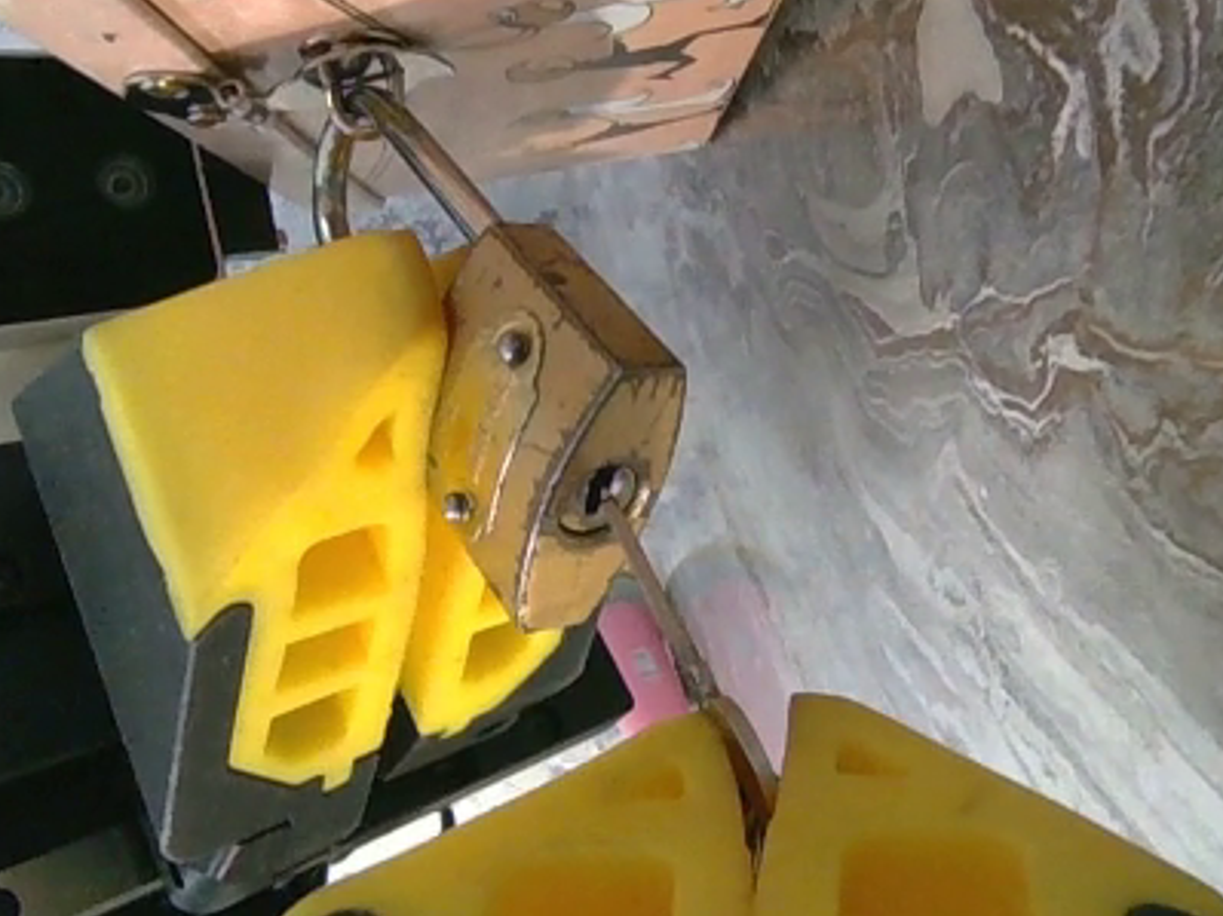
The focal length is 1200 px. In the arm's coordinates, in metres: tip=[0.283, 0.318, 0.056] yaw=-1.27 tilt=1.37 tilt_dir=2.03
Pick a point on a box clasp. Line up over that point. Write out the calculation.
Box clasp: pixel (338, 68)
Spot straight below the gripper: (1207, 682)
Error right in the picture ≈ -0.082 m
Error up in the picture ≈ 0.030 m
Picture right, in the arm's axes = (cos(yaw), sin(yaw)) = (cos(-1.27), sin(-1.27)) = (0.296, -0.955)
Picture up, in the arm's axes = (-sin(yaw), cos(yaw)) = (0.955, 0.296)
Move = error right × picture right + error up × picture up = -0.082 × (0.296, -0.955) + 0.030 × (0.955, 0.296) = (0.004, 0.087) m
New position = tip + move = (0.283, 0.318) + (0.004, 0.087) = (0.287, 0.405) m
Length of the move = √(0.004² + 0.087²) = 0.087 m
Lined up before moving (within 0.02 m)? 0.087 ≥ 0.02, so no
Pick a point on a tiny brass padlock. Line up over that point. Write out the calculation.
Tiny brass padlock: pixel (553, 430)
Spot straight below the gripper: (1207, 682)
Error right in the picture ≈ -0.025 m
Error up in the picture ≈ 0.016 m
Picture right, in the arm's axes = (cos(yaw), sin(yaw)) = (cos(-1.27), sin(-1.27)) = (0.296, -0.955)
Picture up, in the arm's axes = (-sin(yaw), cos(yaw)) = (0.955, 0.296)
Move = error right × picture right + error up × picture up = -0.025 × (0.296, -0.955) + 0.016 × (0.955, 0.296) = (0.008, 0.029) m
New position = tip + move = (0.283, 0.318) + (0.008, 0.029) = (0.291, 0.347) m
Length of the move = √(0.008² + 0.029²) = 0.030 m
Lined up before moving (within 0.02 m)? 0.030 ≥ 0.02, so no
